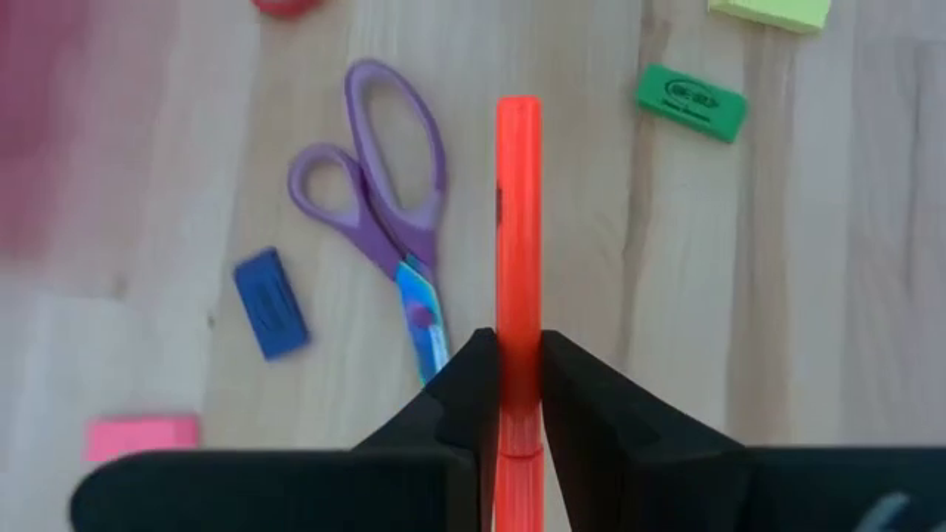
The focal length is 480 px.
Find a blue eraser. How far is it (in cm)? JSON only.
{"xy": [269, 302], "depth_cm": 21.8}
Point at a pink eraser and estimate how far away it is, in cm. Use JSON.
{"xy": [141, 438], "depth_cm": 21.7}
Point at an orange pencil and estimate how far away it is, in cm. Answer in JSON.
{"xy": [516, 281], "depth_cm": 9.8}
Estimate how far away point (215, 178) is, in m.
0.23
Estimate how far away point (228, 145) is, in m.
0.23
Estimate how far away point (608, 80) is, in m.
0.22
